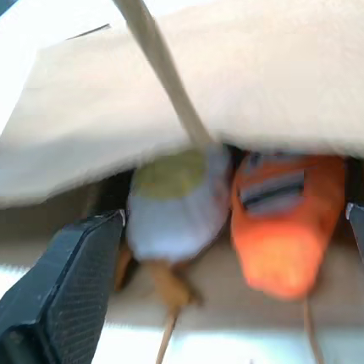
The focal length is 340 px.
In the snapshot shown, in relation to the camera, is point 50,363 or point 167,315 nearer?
point 50,363

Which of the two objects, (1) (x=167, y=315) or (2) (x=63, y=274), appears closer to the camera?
(2) (x=63, y=274)

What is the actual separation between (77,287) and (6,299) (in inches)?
0.50

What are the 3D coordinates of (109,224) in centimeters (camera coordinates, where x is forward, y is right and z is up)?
(9.3, -2.0, -1.1)

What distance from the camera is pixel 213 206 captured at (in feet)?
0.57

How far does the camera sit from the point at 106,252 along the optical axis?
0.09m

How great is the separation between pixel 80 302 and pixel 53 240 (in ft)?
0.05

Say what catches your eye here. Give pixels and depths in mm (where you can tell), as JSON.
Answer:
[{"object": "white egg", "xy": [179, 208]}, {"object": "orange carrot", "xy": [284, 220], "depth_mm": 142}]

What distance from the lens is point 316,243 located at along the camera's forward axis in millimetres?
137

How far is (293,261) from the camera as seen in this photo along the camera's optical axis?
5.27 inches

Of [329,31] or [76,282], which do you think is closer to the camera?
[76,282]

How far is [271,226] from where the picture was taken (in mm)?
143

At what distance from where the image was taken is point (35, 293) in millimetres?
62

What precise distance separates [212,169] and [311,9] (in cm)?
9.4

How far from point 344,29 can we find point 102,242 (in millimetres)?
133

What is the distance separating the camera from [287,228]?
0.457 feet

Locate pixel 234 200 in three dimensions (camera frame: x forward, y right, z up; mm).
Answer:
(154, 25, -9)

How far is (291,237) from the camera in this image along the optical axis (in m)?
0.14
